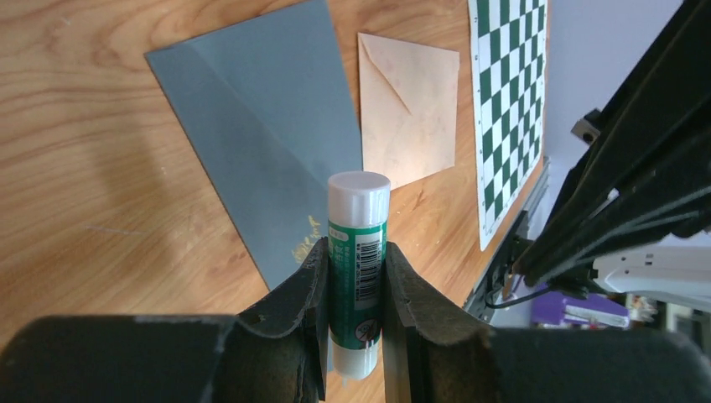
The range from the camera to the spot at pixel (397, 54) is 0.27 meters.
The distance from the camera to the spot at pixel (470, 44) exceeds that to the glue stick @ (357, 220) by 0.27 meters.
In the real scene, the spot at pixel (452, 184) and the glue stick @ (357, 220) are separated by 0.30 meters, point to point.
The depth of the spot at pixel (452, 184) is 0.40 meters.
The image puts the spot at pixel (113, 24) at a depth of 0.13 meters.
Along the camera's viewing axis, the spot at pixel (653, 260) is 0.45 meters out.
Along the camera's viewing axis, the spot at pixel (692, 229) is 0.17 meters out.
